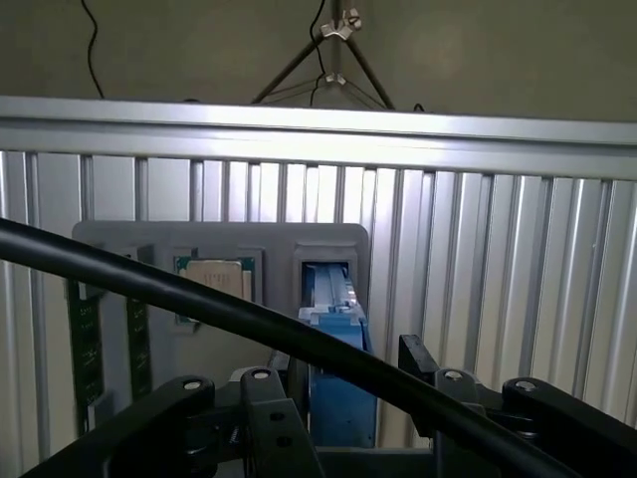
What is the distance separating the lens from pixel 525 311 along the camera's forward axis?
0.276 m

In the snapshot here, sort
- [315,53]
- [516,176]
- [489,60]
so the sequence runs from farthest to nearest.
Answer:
[489,60], [315,53], [516,176]

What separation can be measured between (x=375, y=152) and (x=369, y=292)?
96 mm

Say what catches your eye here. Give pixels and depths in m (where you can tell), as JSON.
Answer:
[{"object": "grey rack", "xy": [228, 241], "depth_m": 0.266}, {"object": "disk", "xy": [332, 335]}]

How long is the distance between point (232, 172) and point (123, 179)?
7.7cm

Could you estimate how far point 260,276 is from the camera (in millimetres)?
258

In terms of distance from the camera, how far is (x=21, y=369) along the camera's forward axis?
29.3 centimetres

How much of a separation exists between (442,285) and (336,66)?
0.882 metres

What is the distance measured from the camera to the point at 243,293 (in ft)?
0.842

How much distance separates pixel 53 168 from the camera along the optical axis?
273 millimetres

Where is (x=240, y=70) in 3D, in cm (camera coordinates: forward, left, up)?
(108.6, 21.7, 48.2)

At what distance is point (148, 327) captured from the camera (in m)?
0.276

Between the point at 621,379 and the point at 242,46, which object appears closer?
the point at 621,379

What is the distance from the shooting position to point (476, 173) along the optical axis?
0.267 meters

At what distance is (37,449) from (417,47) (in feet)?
3.821

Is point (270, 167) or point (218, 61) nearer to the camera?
point (270, 167)

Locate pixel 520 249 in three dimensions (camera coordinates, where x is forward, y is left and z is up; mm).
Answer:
(271, -141, -4)

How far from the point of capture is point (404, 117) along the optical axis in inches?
10.40
